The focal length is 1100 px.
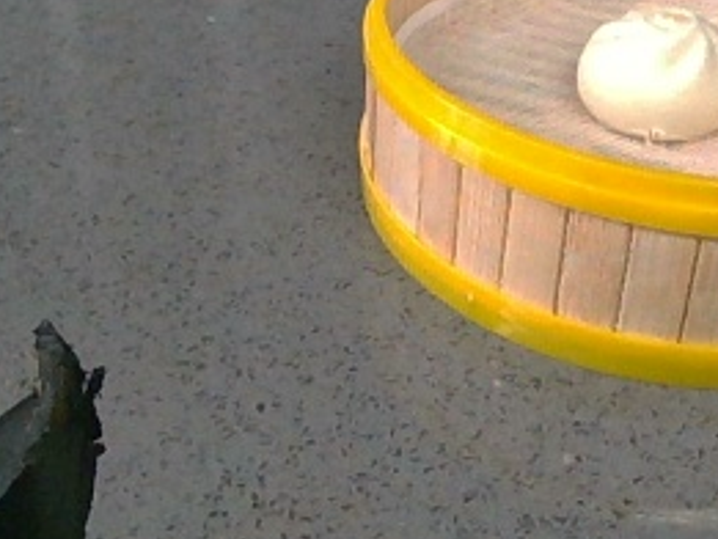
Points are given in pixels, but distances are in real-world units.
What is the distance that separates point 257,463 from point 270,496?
12 millimetres

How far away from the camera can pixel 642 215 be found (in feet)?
0.912

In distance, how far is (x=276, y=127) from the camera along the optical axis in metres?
0.422

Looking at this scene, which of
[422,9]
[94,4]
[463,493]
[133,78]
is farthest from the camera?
[94,4]

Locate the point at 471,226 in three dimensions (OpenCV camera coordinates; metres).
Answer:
(0.033, -0.012, 0.313)

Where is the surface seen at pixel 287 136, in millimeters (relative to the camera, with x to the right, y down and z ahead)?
(-27, -51, 418)

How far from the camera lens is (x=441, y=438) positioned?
11.57 inches

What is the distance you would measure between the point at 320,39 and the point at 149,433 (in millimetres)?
240

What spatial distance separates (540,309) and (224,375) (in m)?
0.091

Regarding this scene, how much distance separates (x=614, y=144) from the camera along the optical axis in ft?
1.182

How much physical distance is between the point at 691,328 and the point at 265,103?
0.208 metres

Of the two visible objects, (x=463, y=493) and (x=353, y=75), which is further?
(x=353, y=75)

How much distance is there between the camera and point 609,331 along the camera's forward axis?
0.304 m

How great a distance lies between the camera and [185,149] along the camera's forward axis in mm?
411

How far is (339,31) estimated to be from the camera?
0.493m

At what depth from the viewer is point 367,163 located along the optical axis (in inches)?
14.54

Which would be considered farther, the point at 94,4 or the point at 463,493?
the point at 94,4

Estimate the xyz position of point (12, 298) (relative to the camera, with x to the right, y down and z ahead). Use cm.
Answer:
(-10.4, 0.8, 34.2)

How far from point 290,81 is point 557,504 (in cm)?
23.7

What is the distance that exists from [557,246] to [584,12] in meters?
0.181

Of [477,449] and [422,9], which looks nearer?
[477,449]

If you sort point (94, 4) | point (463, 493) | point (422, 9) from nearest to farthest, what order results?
point (463, 493), point (422, 9), point (94, 4)

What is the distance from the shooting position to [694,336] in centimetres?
29.7
